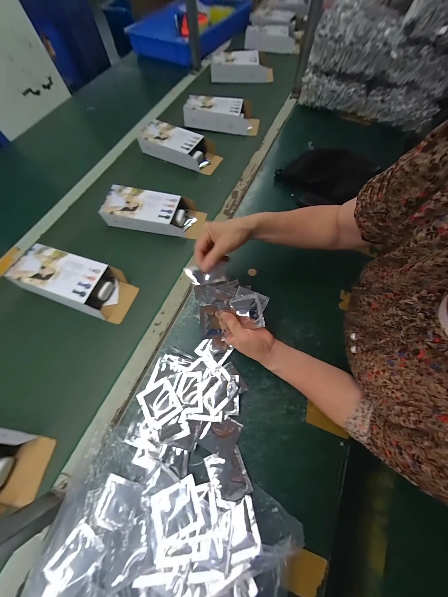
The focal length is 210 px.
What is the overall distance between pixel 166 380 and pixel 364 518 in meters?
1.176

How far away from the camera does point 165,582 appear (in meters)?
0.281

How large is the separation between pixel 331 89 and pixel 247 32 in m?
0.745

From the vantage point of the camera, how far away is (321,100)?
2.715 ft

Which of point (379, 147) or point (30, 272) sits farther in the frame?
point (379, 147)

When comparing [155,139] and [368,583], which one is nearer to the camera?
[155,139]

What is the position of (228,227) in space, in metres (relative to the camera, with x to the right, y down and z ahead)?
(0.007, -0.130, 0.380)

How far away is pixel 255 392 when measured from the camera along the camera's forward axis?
0.407 metres

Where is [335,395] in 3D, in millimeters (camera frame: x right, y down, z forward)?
(195, 170, 362)

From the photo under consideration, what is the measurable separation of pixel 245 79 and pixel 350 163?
752mm

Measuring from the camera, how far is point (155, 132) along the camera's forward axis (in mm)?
650

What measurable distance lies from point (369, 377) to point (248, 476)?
259 millimetres

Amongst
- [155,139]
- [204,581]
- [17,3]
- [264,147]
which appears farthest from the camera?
[17,3]

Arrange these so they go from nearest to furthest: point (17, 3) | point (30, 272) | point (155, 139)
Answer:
point (30, 272), point (155, 139), point (17, 3)

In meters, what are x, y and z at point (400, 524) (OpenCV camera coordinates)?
(0.733, 0.938, 0.859)

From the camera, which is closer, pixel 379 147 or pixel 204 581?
pixel 204 581

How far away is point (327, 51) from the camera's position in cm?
75.9

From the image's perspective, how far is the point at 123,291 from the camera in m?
0.495

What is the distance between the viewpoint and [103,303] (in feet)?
1.571

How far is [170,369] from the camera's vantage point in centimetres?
40.7

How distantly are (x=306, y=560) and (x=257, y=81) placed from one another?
1.548m

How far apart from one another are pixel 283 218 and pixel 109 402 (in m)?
0.492

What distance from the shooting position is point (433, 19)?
0.590 metres
